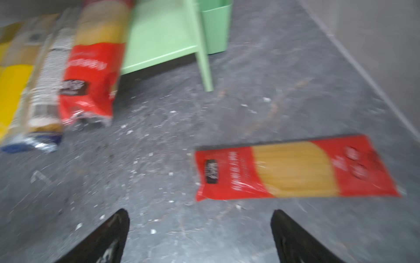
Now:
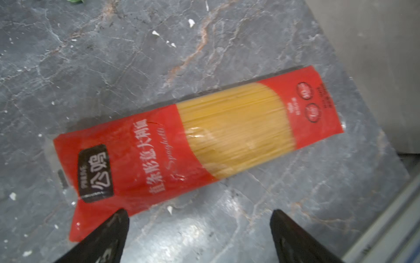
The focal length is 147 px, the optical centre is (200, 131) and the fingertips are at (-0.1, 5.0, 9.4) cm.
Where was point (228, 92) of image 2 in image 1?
[286, 145]
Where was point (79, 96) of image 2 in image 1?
[202, 134]
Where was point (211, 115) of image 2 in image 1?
[272, 157]
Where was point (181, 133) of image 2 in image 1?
[253, 163]
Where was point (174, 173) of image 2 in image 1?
[246, 183]
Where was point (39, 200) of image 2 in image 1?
[179, 179]
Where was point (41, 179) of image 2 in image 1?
[181, 169]
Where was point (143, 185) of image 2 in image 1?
[230, 184]
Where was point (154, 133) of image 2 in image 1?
[239, 159]
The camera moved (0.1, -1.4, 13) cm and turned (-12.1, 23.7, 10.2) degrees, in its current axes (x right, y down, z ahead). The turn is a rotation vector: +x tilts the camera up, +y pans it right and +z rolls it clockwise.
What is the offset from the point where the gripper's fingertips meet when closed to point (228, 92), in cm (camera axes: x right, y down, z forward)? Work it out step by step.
Match in image 1: (286, 145)
Lens distortion: small, but non-square pixels can throw off triangulation
Depth ≈ 15.9 cm
Right of the camera ≈ 3.0 cm
Down from the camera ≈ -3.9 cm
From the fingertips = (right, down, depth) − fingertips = (3.0, -3.9, 15.9) − (-0.1, 5.0, 9.4) = (3.1, -8.9, 6.5) cm
Would the fingertips close on that exact spot? no
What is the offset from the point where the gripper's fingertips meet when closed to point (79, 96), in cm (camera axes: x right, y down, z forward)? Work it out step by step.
Match in image 1: (202, 134)
Lens distortion: small
With the camera's turn undone = (202, 134) rotated by (12.1, -23.7, -10.2) degrees = (135, 107)
Shift in x = 135 − 79 = 56 px
Pixels from centre = 135 − 200 = -65 px
Depth = (focal length × move right − pixels from centre × move ahead) ÷ shift = (147 × 0.1 − (-65) × 13) ÷ 56 = (14.7 − (-845)) ÷ 56 = 859.7 ÷ 56 = 15.4 cm
Right of the camera ≈ -12.7 cm
Down from the camera ≈ -3.4 cm
From the fingertips = (right, down, depth) − fingertips = (-12.7, -3.4, 15.4) − (-0.1, 5.0, 9.4) = (-12.6, -8.4, 6.0) cm
Would the fingertips close on that exact spot? no
